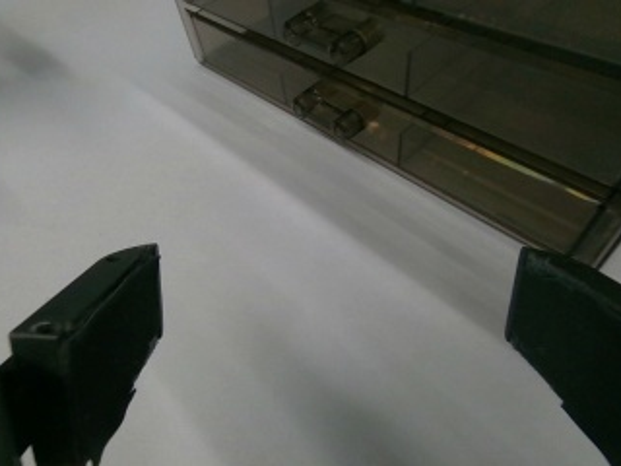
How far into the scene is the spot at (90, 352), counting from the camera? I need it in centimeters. 6.0
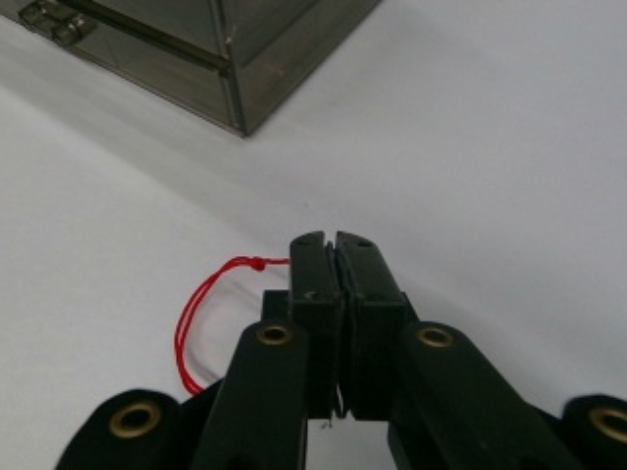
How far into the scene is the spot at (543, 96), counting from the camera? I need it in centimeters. 19.6
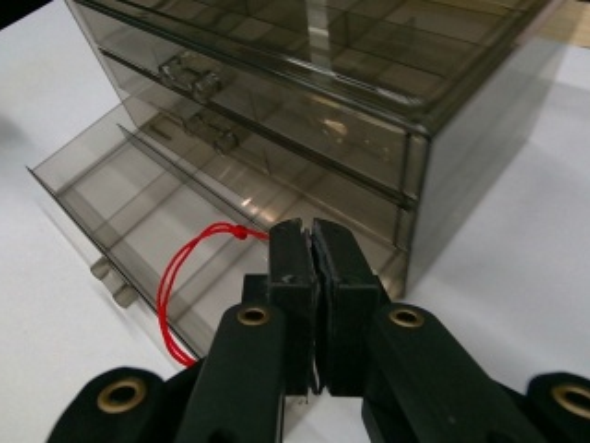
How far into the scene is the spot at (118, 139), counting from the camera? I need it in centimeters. 30.2
